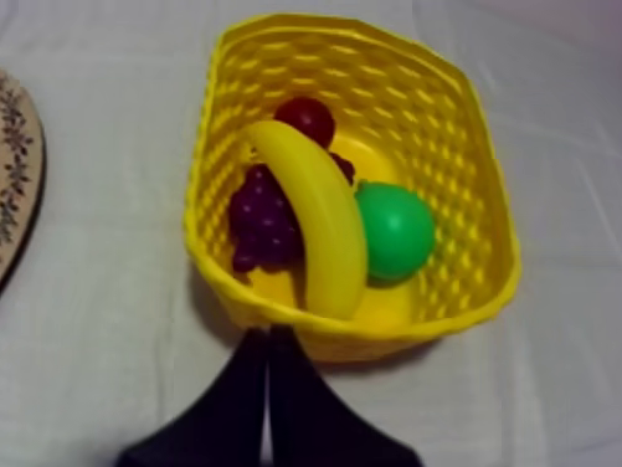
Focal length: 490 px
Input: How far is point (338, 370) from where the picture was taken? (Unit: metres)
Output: The camera is 0.296 metres from point (338, 370).
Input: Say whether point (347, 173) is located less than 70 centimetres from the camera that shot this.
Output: yes
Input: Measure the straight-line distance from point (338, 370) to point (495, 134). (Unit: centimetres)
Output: Best guess: 28.5 centimetres.
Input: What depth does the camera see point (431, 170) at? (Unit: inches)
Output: Estimated at 13.6 inches.
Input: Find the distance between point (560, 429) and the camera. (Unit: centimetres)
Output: 30.6 centimetres or so.
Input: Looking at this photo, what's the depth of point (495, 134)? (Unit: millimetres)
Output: 440 millimetres from the camera.
